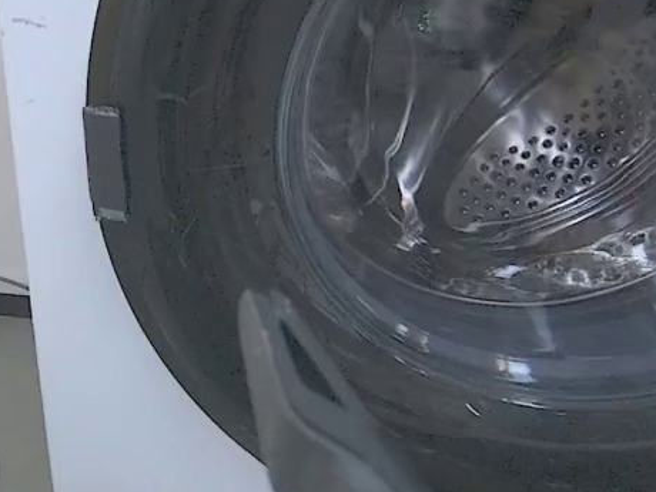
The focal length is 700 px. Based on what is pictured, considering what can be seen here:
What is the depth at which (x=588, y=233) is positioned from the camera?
1.517ft

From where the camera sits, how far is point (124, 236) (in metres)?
0.376

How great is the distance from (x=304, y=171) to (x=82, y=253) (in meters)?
0.143

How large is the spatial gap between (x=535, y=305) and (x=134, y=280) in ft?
0.801

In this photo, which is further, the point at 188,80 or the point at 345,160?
the point at 345,160

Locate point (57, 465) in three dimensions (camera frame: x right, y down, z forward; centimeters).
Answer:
(-20.0, 16.9, 49.5)

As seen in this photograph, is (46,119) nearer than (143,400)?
Yes

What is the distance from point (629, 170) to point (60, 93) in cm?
32.1

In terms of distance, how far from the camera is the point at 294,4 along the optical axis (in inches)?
13.82

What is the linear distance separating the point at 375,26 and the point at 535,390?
0.229 m

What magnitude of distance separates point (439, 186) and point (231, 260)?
0.137m

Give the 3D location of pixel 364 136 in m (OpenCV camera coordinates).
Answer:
(0.019, -0.063, 0.428)

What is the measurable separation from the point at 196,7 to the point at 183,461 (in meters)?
0.311

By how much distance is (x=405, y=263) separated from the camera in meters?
0.462

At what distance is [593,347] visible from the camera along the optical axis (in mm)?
469

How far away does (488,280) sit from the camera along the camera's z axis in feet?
1.541

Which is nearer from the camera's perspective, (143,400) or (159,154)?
(159,154)

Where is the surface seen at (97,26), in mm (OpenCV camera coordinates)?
(-112, -110, 334)

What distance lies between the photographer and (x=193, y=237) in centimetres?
38.1

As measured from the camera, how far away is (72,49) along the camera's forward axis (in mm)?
361

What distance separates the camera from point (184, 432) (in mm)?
473
